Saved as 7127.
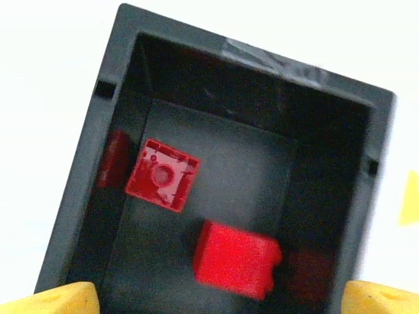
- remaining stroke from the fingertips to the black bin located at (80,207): 1.0in
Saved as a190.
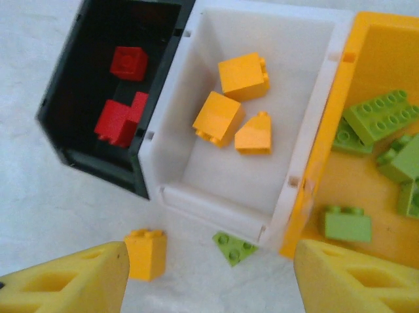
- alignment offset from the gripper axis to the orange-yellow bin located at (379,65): right by 5.2in / up by 2.0in
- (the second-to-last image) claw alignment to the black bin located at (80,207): left by 2.0in / up by 0.7in
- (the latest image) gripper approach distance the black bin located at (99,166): 6.2in
